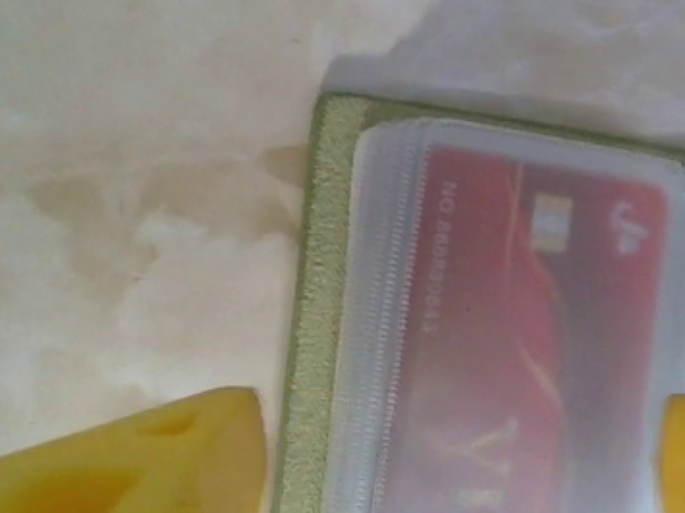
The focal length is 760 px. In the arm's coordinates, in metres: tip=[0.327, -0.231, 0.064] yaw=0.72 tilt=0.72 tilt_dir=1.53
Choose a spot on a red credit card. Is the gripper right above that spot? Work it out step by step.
Red credit card: at (535, 286)
Where the gripper would land: (321, 355)
Gap right in the image ≈ 0.038 m
Gap up in the image ≈ 0.011 m
Image right, in the arm's axes = (cos(yaw), sin(yaw)) = (cos(0.72), sin(0.72)) = (0.752, 0.659)
Image up, in the arm's axes = (-sin(yaw), cos(yaw)) = (-0.659, 0.752)
Move = gap right · image right + gap up · image up = 0.038 · (0.752, 0.659) + 0.011 · (-0.659, 0.752) = (0.021, 0.033) m
New position = tip + move = (0.327, -0.231) + (0.021, 0.033) = (0.348, -0.198) m
Distance to move = √(0.021² + 0.033²) = 0.039 m
Lined up (within 0.02 m)? 0.039 ≥ 0.02, so no
